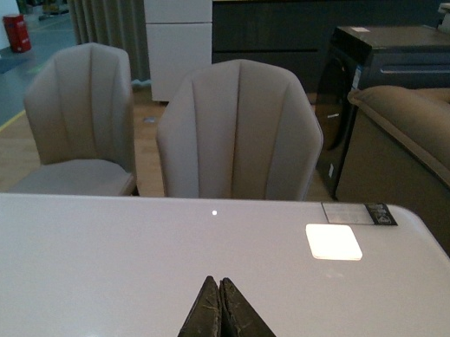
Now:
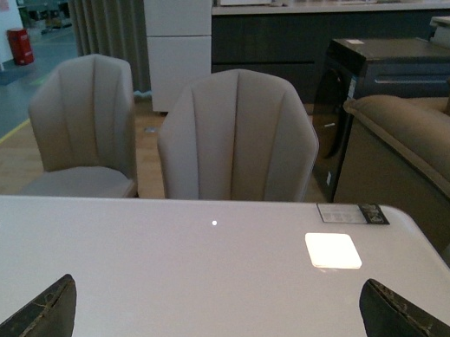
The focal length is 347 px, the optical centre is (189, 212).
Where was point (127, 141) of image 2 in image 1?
[125, 133]
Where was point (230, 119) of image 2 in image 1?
[231, 111]
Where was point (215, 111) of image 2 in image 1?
[216, 103]
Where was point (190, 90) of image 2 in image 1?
[190, 81]
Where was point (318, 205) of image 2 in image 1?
[323, 204]
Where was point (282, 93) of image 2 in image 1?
[285, 84]
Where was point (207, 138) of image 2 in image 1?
[208, 131]
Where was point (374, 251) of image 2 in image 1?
[381, 253]
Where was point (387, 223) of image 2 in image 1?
[395, 224]
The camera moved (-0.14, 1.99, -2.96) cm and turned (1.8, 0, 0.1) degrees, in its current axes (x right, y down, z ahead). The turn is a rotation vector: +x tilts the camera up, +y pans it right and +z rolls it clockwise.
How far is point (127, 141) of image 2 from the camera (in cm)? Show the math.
Same point in image 1: (125, 133)
Lens distortion: small
With the camera's turn undone = (125, 133) rotated by (-1.8, 0, -0.1) degrees = (125, 144)
Disparity in y = 144 - 141 = 3 px, too small to triangulate
Estimated depth ≈ 142.3 cm
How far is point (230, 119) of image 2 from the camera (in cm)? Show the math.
Same point in image 1: (231, 111)
Lens distortion: small
With the camera's turn undone = (231, 111) rotated by (-1.8, 0, -0.1) degrees = (230, 123)
Disparity in y = 123 - 119 = 4 px, too small to triangulate
Estimated depth ≈ 103.5 cm
